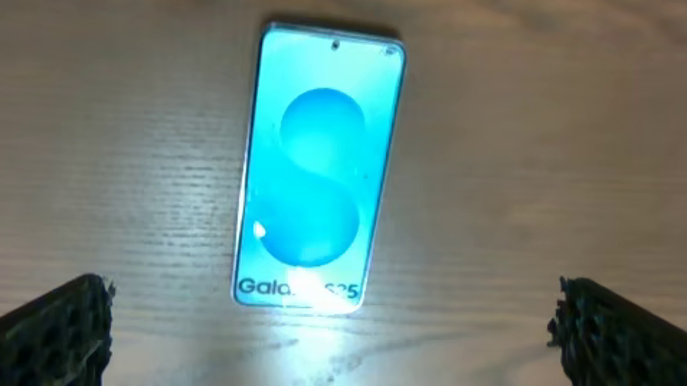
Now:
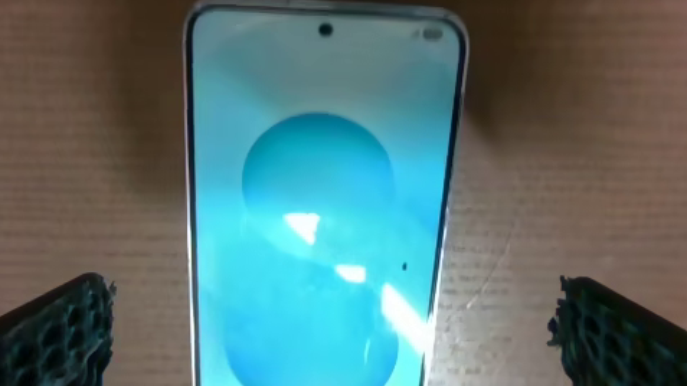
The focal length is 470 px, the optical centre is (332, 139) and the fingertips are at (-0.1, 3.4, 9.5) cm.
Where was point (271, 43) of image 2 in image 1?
[306, 50]
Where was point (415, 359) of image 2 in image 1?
[367, 229]
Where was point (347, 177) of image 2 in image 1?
[339, 125]
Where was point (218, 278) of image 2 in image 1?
[260, 184]
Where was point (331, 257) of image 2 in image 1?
[326, 171]
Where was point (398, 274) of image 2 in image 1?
[361, 181]
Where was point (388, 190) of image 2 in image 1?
[359, 133]
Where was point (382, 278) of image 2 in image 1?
[352, 183]
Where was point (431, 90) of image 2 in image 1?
[386, 81]
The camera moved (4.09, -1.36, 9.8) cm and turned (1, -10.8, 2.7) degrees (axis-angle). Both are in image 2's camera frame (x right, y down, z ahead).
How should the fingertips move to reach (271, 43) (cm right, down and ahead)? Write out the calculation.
Match in image 1: (306, 50)
Lens distortion: small
With the camera's turn undone = (306, 50) rotated by (-1, 10.8, -2.7) degrees = (391, 57)
Disparity in x = 391 - 271 = 120 px
Pixels from centre = 391 - 332 = 59 px
Depth = (focal length * move right - pixels from centre * move ahead) / disparity = (470 * 4.09 - 59 * 9.8) / 120 = (1922.3 - 578.2) / 120 = 1344.1 / 120 = 11.2 cm
Right of the camera = (x - centre x) * depth / focal length = (271 - 332) * 11.2 / 470 = -1.5 cm
Down from the camera = (y - centre y) * depth / focal length = (43 - 139) * 11.2 / 470 = -2.3 cm
Offset = (right, down, depth) - fingertips = (-1.5, -2.3, 11.2) - (-0.1, 3.4, 9.5) = (-1.4, -5.7, 1.7) cm
If I closed now, would that point be between the fingertips? no
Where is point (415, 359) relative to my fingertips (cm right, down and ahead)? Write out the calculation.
Match in image 1: (367, 229)
Lens distortion: small
With the camera's turn undone = (367, 229) rotated by (-1, 10.8, -2.7) degrees = (463, 237)
Disparity in y = 237 - 359 = -122 px
Pixels from centre = 237 - 139 = 98 px
Depth = (focal length * move down - pixels from centre * move ahead) / disparity = (470 * (-1.36) - 98 * 9.8) / (-122) = (-639.2 - 960.4) / (-122) = -1599.6 / (-122) = 13.1 cm
Right of the camera = (x - centre x) * depth / focal length = (415 - 332) * 13.1 / 470 = 2.3 cm
Down from the camera = (y - centre y) * depth / focal length = (359 - 139) * 13.1 / 470 = 6.1 cm
Offset = (right, down, depth) - fingertips = (2.3, 6.1, 13.1) - (-0.1, 3.4, 9.5) = (2.4, 2.7, 3.6) cm
If I closed now, would that point be between the fingertips? no
